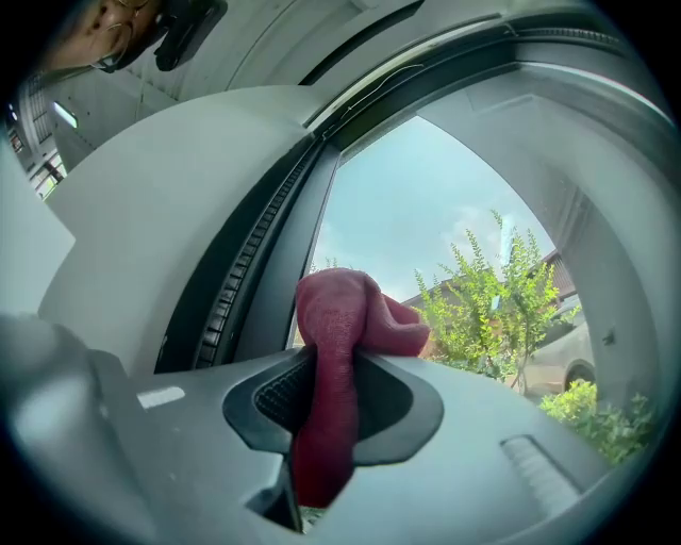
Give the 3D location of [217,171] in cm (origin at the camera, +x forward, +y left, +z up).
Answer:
(19.6, 19.6, 15.7)

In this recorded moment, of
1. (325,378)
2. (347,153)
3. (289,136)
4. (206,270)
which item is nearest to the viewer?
(325,378)

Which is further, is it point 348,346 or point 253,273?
point 253,273

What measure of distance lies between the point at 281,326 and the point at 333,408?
0.119 metres

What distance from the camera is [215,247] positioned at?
178 millimetres

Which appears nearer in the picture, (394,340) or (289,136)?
(394,340)

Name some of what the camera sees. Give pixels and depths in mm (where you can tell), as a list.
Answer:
- glass [448,234]
- cloth [335,350]: 93 mm

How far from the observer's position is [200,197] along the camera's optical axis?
0.172 metres

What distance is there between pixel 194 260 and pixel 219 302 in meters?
0.064

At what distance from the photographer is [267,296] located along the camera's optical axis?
0.178 meters

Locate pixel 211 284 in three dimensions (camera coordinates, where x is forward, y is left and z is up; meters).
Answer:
(0.161, 0.154, -0.018)

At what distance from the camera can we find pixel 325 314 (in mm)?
102

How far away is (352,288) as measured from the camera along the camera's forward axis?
0.109 meters

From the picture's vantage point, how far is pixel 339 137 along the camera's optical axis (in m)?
0.411

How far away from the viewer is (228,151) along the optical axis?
8.46 inches

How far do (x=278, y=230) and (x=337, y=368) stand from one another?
19.6 cm

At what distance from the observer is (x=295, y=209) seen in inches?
9.74

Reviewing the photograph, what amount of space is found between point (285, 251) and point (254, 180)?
16.2 cm
